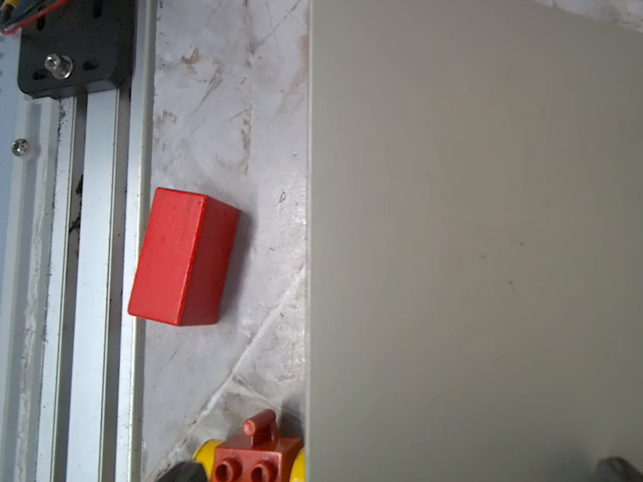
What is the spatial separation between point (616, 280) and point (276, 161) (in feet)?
0.570

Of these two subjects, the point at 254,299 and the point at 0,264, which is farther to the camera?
the point at 0,264

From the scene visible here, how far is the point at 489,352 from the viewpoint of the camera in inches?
3.43

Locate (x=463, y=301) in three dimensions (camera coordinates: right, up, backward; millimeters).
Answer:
(33, -13, -90)

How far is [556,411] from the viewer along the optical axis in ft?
0.277

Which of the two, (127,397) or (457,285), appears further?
(127,397)

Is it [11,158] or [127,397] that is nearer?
[127,397]

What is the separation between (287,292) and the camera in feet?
0.704

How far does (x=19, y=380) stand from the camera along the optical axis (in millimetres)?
263

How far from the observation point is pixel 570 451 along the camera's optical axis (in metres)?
0.083

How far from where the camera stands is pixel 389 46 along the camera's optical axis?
105 millimetres

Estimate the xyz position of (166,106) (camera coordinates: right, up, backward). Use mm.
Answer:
(-86, 73, -260)

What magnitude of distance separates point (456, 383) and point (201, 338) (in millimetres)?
171

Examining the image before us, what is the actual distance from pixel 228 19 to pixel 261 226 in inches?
4.65

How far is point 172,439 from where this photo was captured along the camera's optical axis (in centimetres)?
22.6

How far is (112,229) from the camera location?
0.857ft

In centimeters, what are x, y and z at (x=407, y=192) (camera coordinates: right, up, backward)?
(2.1, 1.1, -9.7)

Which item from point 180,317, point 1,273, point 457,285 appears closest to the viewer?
point 457,285

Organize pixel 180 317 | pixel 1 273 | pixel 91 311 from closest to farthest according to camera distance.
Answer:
pixel 180 317 → pixel 91 311 → pixel 1 273

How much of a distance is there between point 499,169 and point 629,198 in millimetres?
40

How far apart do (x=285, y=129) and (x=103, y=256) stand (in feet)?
0.407

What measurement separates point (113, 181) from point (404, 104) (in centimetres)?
21.4

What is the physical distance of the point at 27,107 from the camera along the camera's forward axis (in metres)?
0.291
